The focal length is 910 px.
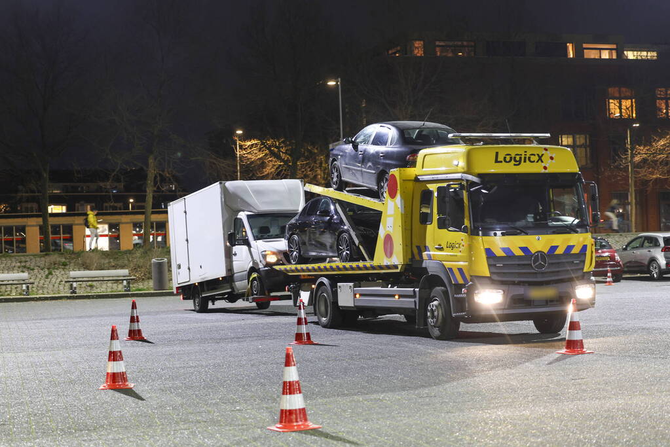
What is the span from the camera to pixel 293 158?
1762 inches

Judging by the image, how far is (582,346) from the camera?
38.5 ft

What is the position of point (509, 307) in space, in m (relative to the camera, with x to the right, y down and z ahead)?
(2.50, 1.20, 13.07)

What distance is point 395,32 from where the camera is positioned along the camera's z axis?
4341cm

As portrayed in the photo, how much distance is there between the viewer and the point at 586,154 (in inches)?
2579

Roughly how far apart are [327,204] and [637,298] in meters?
9.22

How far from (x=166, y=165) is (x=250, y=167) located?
4.50 m

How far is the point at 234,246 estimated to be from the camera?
70.0ft

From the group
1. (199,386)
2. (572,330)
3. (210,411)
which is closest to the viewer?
(210,411)

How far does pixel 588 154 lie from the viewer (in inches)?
2579

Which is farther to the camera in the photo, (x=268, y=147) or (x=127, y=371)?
(x=268, y=147)

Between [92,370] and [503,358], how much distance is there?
5146 millimetres

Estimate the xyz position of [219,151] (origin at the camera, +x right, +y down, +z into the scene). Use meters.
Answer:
(-6.00, -3.73, 47.19)

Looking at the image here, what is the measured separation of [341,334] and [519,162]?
4.26m

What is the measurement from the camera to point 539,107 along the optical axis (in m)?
58.5

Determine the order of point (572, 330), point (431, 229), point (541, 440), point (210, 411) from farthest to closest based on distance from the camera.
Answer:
point (431, 229)
point (572, 330)
point (210, 411)
point (541, 440)

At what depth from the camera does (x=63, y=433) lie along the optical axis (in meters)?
7.46

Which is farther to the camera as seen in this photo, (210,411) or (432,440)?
(210,411)

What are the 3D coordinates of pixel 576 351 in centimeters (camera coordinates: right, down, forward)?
(306, 163, 1158)

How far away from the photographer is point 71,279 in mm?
33562

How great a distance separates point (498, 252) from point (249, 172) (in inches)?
1353

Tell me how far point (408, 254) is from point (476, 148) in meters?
2.05

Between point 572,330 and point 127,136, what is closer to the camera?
point 572,330
